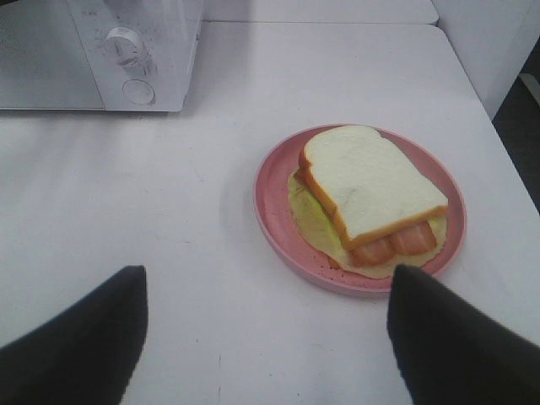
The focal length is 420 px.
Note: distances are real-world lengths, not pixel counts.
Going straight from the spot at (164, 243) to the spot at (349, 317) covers 19 cm.
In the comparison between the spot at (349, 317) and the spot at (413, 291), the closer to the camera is the spot at (413, 291).
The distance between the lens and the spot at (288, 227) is 42 cm.
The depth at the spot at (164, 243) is 42 cm.
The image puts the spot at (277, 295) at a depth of 38 cm.
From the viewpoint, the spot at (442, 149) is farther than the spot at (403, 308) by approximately 40 cm.
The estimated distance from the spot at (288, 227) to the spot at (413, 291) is 32 cm.
